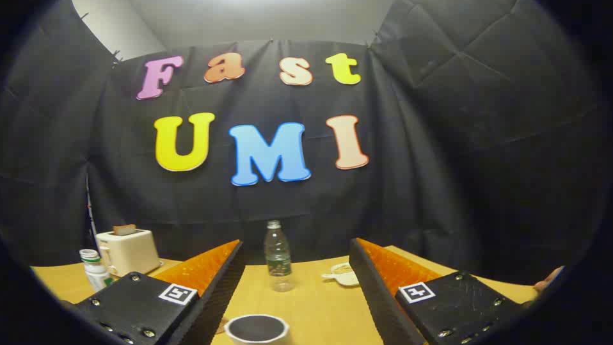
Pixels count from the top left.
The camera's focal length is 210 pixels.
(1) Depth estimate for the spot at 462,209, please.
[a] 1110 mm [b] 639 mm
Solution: [b] 639 mm
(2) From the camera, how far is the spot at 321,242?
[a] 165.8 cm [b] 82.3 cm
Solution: [b] 82.3 cm
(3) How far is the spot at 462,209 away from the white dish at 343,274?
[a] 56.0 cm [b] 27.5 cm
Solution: [a] 56.0 cm
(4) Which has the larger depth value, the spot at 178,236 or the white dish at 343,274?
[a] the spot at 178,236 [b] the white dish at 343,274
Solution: [a] the spot at 178,236
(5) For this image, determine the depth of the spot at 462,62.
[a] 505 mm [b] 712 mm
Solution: [a] 505 mm
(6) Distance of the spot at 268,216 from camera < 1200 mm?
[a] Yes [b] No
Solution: [a] Yes
